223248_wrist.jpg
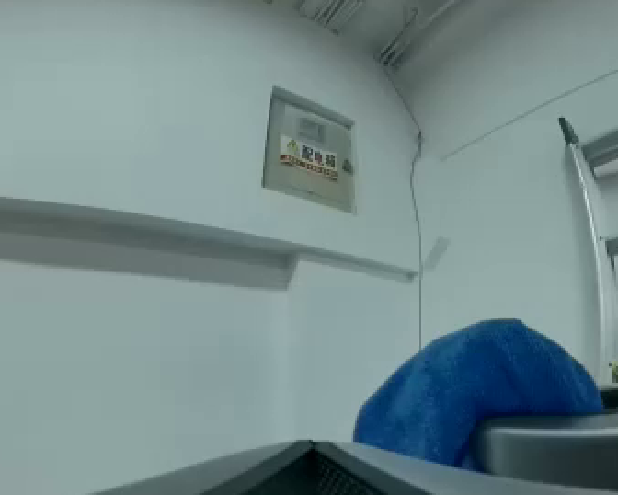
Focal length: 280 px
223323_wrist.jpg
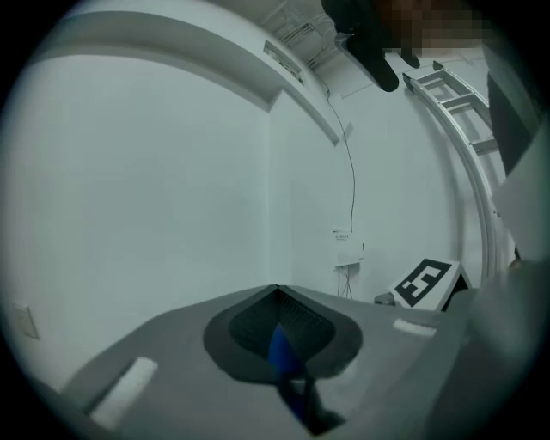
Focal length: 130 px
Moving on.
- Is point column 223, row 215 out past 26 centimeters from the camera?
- Yes
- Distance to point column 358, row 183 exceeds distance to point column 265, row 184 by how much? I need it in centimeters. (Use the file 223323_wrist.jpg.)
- 35.4 centimeters
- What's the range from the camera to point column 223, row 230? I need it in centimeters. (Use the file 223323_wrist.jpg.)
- 39.2 centimeters
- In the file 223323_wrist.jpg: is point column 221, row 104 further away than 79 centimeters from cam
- No
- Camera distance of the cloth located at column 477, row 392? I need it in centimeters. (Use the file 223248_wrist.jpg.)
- 10.7 centimeters
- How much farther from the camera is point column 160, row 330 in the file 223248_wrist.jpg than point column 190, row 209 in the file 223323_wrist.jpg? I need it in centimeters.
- 55.3 centimeters
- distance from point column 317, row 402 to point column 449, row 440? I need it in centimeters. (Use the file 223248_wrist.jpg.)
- 100.2 centimeters
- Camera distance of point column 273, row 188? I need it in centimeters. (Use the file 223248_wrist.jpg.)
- 115.0 centimeters
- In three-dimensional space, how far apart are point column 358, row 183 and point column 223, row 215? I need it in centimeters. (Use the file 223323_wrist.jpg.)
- 98.1 centimeters
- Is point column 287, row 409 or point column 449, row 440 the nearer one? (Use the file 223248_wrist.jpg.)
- Point column 449, row 440
